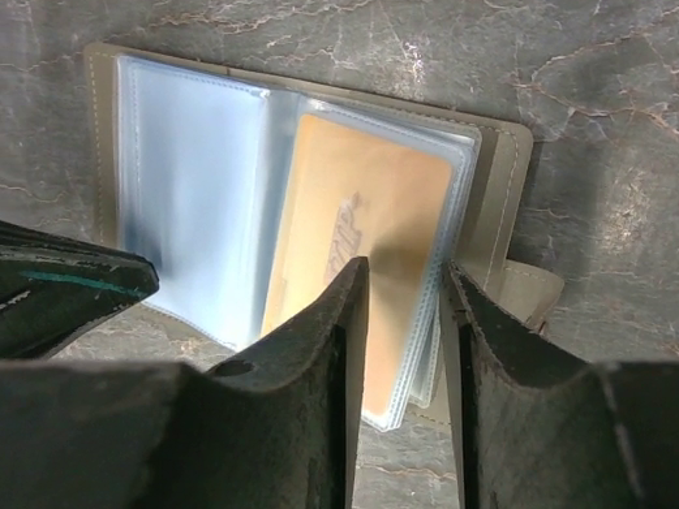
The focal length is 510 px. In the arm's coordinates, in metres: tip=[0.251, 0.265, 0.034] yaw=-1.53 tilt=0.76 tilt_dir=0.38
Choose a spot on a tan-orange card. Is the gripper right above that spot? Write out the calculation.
Tan-orange card: pixel (366, 195)
Where the gripper would land: (411, 263)
Error right in the picture ≈ -0.014 m
Error up in the picture ≈ 0.021 m
Picture right, in the arm's axes = (cos(yaw), sin(yaw)) = (cos(-1.53), sin(-1.53)) = (0.041, -0.999)
Picture up, in the arm's axes = (-sin(yaw), cos(yaw)) = (0.999, 0.041)
Move = error right × picture right + error up × picture up = -0.014 × (0.041, -0.999) + 0.021 × (0.999, 0.041) = (0.020, 0.015) m
Goal = tip + move = (0.251, 0.265) + (0.020, 0.015) = (0.271, 0.280) m
Length of the move = √(0.020² + 0.015²) = 0.025 m
Lined up (within 0.02 m)? 0.025 ≥ 0.02, so no
